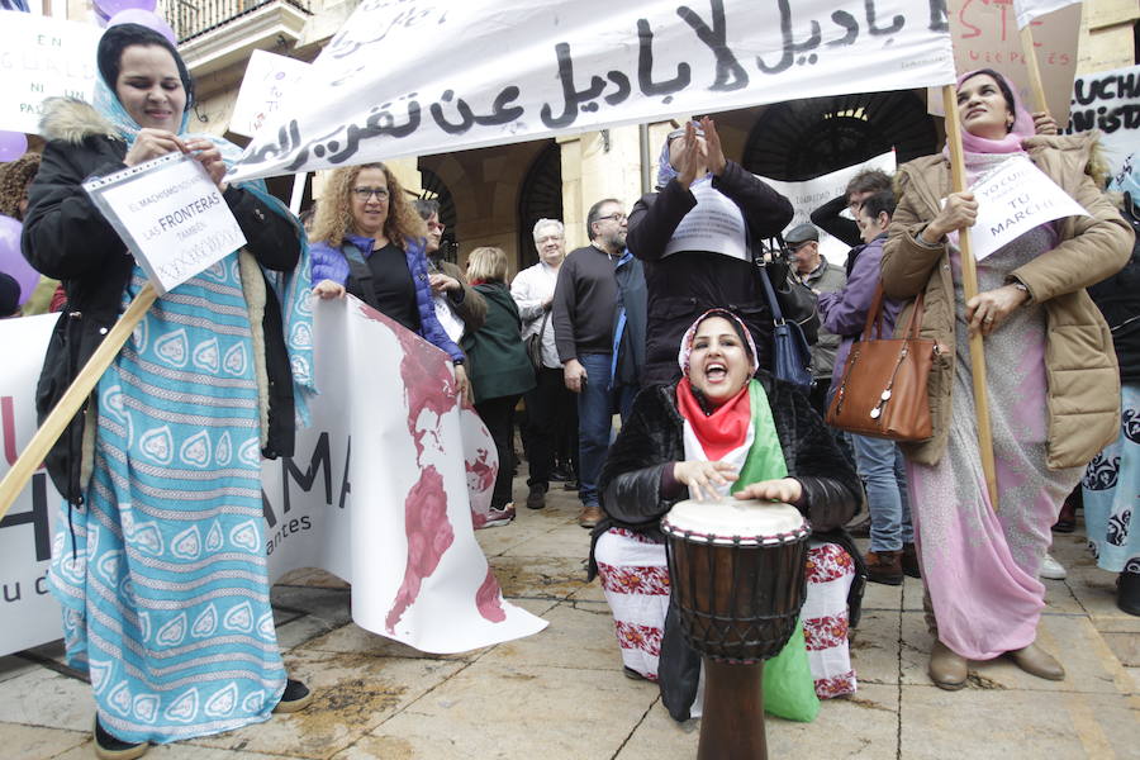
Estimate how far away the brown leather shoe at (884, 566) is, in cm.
372.5
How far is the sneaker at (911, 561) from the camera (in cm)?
390.2
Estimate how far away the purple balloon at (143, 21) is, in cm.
225.4
